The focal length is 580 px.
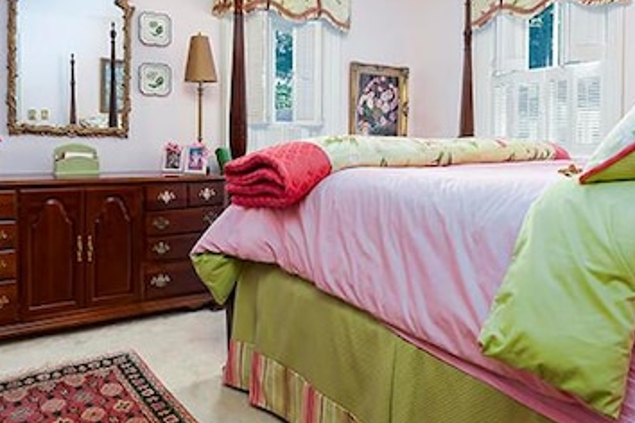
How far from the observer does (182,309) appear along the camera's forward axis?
3.33 m

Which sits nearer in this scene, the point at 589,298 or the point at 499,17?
the point at 589,298

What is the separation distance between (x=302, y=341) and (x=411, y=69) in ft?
12.3

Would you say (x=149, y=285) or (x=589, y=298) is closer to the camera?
(x=589, y=298)

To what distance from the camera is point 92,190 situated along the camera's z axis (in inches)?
115

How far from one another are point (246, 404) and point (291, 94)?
2.79m

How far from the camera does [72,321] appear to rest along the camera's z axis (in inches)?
114

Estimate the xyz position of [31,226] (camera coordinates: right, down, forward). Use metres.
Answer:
(-1.40, 0.08, 2.75)

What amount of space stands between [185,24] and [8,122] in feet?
4.33

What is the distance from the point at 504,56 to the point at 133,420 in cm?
369

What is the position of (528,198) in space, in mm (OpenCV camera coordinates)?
(432, -27, 1220)

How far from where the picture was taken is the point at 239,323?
7.32 ft

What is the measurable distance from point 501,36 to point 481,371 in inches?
146

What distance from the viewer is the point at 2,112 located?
10.4 ft

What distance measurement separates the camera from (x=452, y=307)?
130 cm

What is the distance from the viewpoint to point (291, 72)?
4.41m

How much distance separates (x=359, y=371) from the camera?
1648mm

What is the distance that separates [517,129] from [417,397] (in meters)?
3.40

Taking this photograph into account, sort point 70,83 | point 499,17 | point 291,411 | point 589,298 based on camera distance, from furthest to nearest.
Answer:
point 499,17 > point 70,83 > point 291,411 > point 589,298

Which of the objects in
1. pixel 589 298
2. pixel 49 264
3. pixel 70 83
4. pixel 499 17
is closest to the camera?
pixel 589 298

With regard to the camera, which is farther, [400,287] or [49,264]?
[49,264]

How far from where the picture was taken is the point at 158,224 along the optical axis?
3170 millimetres

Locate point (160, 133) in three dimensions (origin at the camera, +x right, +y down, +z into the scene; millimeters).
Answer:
(-1030, -508, 3728)
